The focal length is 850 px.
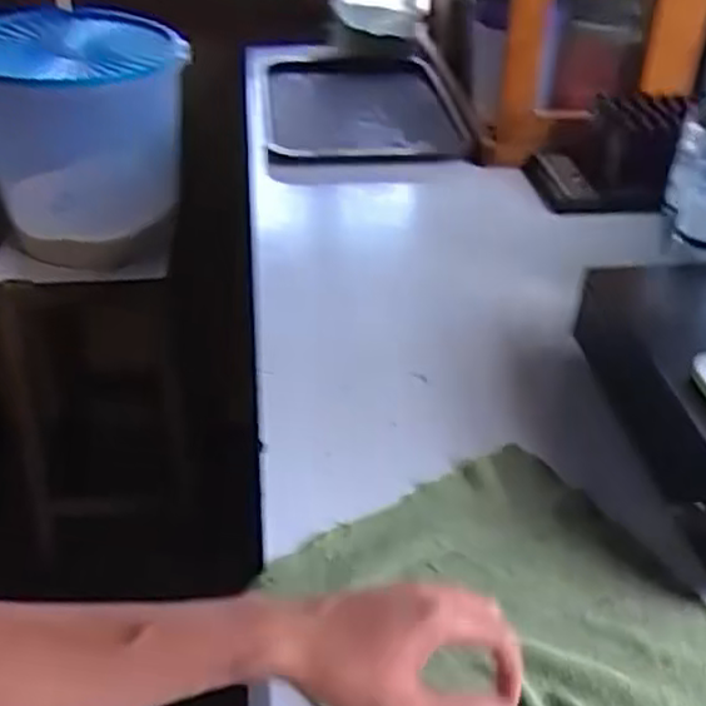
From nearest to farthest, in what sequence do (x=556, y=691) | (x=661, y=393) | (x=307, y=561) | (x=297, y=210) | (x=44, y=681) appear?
(x=44, y=681) < (x=556, y=691) < (x=307, y=561) < (x=661, y=393) < (x=297, y=210)

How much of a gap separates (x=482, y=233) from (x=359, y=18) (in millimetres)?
742

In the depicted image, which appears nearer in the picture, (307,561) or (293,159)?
(307,561)

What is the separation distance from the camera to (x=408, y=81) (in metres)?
1.425

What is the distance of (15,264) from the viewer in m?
1.394

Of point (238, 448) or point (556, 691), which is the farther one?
point (238, 448)

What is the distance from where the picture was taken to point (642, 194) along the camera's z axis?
3.553 feet

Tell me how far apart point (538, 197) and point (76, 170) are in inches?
29.17

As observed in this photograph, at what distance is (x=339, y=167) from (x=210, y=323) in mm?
435

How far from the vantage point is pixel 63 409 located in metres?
1.704

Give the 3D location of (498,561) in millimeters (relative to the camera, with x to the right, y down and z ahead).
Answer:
(106, 152, 615)

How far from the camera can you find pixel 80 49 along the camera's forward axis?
4.339 ft

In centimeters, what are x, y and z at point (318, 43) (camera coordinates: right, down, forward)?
(-6.2, -56.5, 156.5)

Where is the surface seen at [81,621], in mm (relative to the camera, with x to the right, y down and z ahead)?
(-135, 134, 430)

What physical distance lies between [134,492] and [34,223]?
61.4 centimetres

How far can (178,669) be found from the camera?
16.80 inches

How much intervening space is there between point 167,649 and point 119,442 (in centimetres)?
135.6

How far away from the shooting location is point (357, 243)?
3.677 feet

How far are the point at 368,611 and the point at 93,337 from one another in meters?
1.270

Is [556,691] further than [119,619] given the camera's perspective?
Yes

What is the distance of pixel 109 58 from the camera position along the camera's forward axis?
1306 mm

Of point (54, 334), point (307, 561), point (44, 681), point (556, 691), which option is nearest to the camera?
point (44, 681)

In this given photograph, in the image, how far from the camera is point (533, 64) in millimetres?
1224
